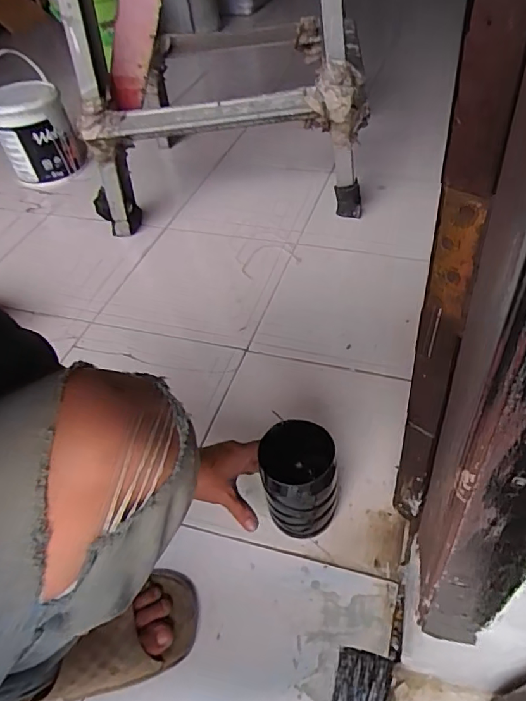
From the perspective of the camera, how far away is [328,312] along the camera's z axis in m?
0.849

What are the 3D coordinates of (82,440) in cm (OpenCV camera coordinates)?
(-10.4, 5.2, 29.7)

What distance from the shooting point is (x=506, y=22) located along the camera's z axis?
8.28 inches

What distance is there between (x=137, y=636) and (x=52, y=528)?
31.1 centimetres

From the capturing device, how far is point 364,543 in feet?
1.931

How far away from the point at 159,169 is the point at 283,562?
1141 millimetres

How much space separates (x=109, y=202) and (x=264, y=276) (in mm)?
371

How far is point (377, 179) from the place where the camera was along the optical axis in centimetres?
110.9

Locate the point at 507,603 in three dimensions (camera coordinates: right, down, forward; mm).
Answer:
(164, 168, 317)

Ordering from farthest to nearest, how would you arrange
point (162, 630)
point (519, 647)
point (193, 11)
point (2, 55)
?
point (193, 11) > point (2, 55) > point (162, 630) > point (519, 647)

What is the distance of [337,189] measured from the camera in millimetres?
1002

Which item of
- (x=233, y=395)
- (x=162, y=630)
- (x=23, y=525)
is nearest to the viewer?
(x=23, y=525)

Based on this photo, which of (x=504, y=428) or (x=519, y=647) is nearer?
(x=504, y=428)

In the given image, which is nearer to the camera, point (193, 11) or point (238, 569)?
point (238, 569)

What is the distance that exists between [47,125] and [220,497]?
3.664 feet

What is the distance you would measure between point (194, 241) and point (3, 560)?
0.851 m

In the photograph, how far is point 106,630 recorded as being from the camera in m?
0.524

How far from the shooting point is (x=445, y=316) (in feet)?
1.109

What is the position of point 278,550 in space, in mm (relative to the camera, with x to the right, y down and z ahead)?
(20, 241, 600)

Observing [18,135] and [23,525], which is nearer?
[23,525]

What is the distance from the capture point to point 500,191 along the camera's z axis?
25.2 centimetres

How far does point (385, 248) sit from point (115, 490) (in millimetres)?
773

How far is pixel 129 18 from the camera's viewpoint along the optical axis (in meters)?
0.873
